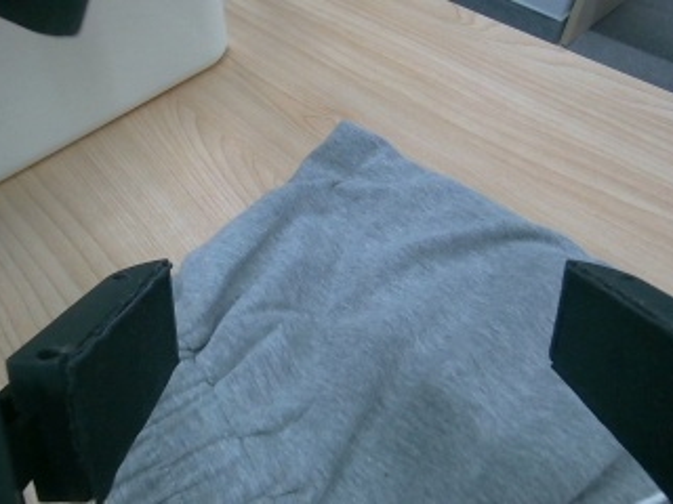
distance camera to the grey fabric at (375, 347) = 6.7 in
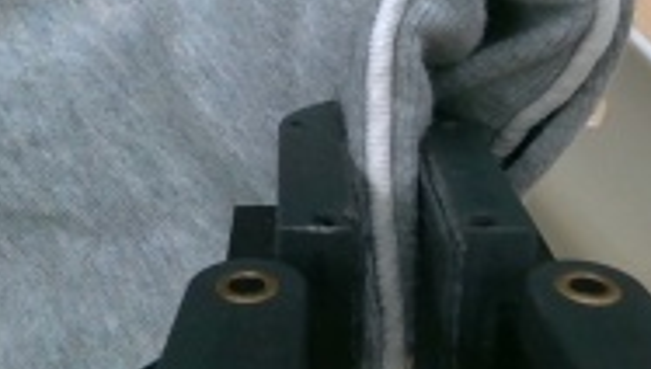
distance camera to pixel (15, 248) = 5.3 in
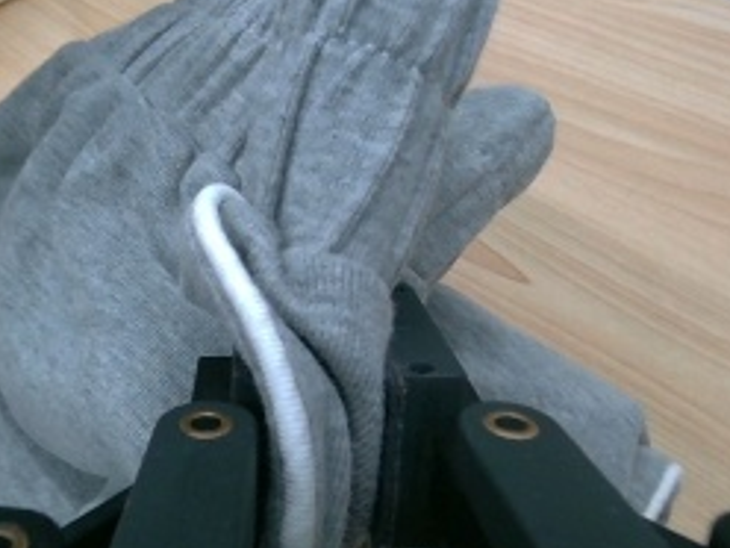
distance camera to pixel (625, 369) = 7.5 in
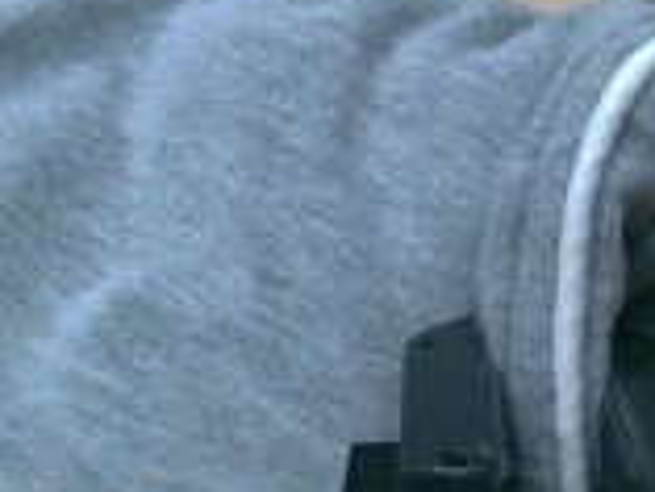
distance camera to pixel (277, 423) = 4.0 in
